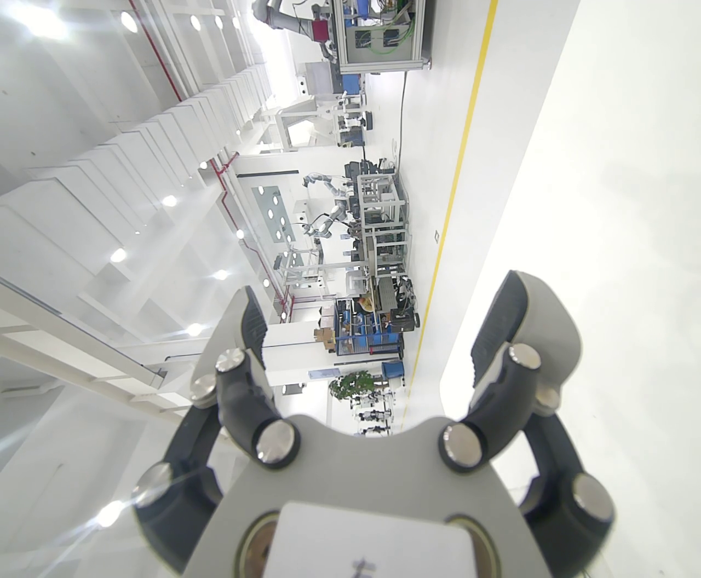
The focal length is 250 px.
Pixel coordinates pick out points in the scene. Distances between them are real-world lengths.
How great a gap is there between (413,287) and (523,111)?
323.7 cm

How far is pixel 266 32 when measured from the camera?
5.561m

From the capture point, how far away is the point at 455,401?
67.6 centimetres

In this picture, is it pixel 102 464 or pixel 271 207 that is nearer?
pixel 102 464

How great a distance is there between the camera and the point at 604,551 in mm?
244

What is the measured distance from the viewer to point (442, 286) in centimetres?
289.6

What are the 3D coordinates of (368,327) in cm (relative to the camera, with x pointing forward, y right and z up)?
(553.1, -5.7, -128.6)

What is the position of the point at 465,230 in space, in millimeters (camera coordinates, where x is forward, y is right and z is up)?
(2122, 823, 349)

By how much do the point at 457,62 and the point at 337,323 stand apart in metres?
5.041

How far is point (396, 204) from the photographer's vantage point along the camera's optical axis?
3.872m

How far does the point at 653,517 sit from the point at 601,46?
40.3cm

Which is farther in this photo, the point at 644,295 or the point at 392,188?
the point at 392,188

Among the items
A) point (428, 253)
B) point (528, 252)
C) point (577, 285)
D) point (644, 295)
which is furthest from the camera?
point (428, 253)

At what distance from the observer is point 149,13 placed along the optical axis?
12.570ft

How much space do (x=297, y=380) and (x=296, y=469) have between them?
22.449ft

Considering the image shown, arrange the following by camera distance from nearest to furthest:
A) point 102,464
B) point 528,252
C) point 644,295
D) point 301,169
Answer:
point 644,295 → point 528,252 → point 102,464 → point 301,169

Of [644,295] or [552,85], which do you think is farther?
[552,85]

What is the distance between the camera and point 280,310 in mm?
7010

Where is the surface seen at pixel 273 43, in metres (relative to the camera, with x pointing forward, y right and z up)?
(5.670, -2.273, 5.283)

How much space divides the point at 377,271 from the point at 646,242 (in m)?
4.110

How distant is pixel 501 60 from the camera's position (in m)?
1.431

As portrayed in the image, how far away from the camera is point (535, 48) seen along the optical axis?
1171 millimetres

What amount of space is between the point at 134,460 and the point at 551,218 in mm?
6710
